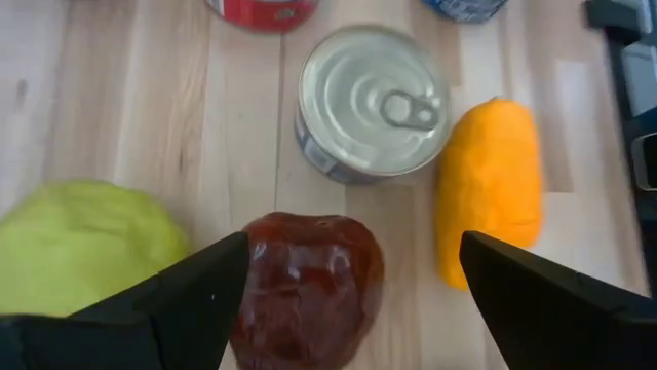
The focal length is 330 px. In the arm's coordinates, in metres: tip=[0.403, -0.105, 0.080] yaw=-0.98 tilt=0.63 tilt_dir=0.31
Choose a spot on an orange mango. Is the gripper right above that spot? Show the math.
Orange mango: pixel (491, 185)
Where the gripper would land: (318, 258)
Offset right in the picture ≈ 0.086 m
Offset up in the picture ≈ 0.037 m
Picture right, in the arm's axes = (cos(yaw), sin(yaw)) = (cos(-0.98), sin(-0.98)) = (0.557, -0.830)
Picture up, in the arm's axes = (-sin(yaw), cos(yaw)) = (0.830, 0.557)
Move = offset right * picture right + offset up * picture up = 0.086 * (0.557, -0.830) + 0.037 * (0.830, 0.557) = (0.079, -0.051) m
Goal = tip + move = (0.403, -0.105) + (0.079, -0.051) = (0.482, -0.156) m
Length of the move = sqrt(0.079^2 + (-0.051)^2) = 0.094 m
Lined up (within 0.02 m)? 0.094 >= 0.02, so no
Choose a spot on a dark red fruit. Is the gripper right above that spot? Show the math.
Dark red fruit: pixel (307, 283)
Where the gripper would land: (318, 258)
Offset right in the picture ≈ -0.016 m
Offset up in the picture ≈ -0.012 m
Picture right, in the arm's axes = (cos(yaw), sin(yaw)) = (cos(-0.98), sin(-0.98)) = (0.557, -0.830)
Picture up, in the arm's axes = (-sin(yaw), cos(yaw)) = (0.830, 0.557)
Move = offset right * picture right + offset up * picture up = -0.016 * (0.557, -0.830) + (-0.012) * (0.830, 0.557) = (-0.019, 0.007) m
Goal = tip + move = (0.403, -0.105) + (-0.019, 0.007) = (0.384, -0.098) m
Length of the move = sqrt((-0.019)^2 + 0.007^2) = 0.02025 m
Lined up (within 0.02 m)? 0.02025 >= 0.02, so no
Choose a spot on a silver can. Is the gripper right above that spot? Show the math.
Silver can: pixel (375, 103)
Where the gripper would land: (318, 258)
Offset right in the picture ≈ 0.022 m
Offset up in the picture ≈ 0.077 m
Picture right, in the arm's axes = (cos(yaw), sin(yaw)) = (cos(-0.98), sin(-0.98)) = (0.557, -0.830)
Picture up, in the arm's axes = (-sin(yaw), cos(yaw)) = (0.830, 0.557)
Move = offset right * picture right + offset up * picture up = 0.022 * (0.557, -0.830) + 0.077 * (0.830, 0.557) = (0.076, 0.025) m
Goal = tip + move = (0.403, -0.105) + (0.076, 0.025) = (0.479, -0.080) m
Length of the move = sqrt(0.076^2 + 0.025^2) = 0.080 m
Lined up (within 0.02 m)? 0.080 >= 0.02, so no
